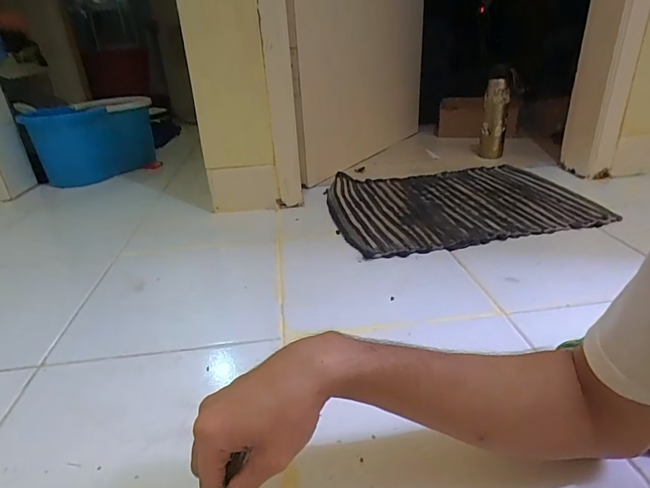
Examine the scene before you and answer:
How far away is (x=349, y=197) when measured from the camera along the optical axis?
98.7cm

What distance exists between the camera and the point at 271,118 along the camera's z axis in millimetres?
1001

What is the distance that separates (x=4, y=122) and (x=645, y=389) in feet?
4.503

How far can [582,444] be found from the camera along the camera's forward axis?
0.335m

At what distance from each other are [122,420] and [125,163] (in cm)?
112.4

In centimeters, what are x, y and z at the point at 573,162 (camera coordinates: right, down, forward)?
(63.2, -20.8, 106.3)

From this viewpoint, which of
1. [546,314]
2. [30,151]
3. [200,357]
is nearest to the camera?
[200,357]

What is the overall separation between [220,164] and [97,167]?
672 millimetres

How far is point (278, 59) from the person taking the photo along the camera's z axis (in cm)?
83.5

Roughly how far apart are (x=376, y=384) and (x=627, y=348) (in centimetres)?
18.0

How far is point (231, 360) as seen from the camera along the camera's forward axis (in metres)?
0.501

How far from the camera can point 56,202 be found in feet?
3.114

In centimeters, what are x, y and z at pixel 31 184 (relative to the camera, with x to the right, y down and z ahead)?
(-80.9, -16.5, 115.2)

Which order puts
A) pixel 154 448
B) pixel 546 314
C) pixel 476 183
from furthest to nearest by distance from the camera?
pixel 476 183, pixel 546 314, pixel 154 448

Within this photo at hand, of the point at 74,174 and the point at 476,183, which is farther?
the point at 74,174

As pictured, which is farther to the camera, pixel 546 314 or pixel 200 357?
pixel 546 314

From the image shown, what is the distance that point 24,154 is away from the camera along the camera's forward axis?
3.739 ft

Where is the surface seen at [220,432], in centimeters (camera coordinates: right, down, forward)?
(-6.9, 12.5, 27.6)

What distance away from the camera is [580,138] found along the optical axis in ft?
3.464

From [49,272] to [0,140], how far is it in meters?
0.510

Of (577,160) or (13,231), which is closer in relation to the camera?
(13,231)

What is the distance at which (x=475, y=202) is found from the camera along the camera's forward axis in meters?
0.942

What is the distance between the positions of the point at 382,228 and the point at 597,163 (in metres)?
0.591
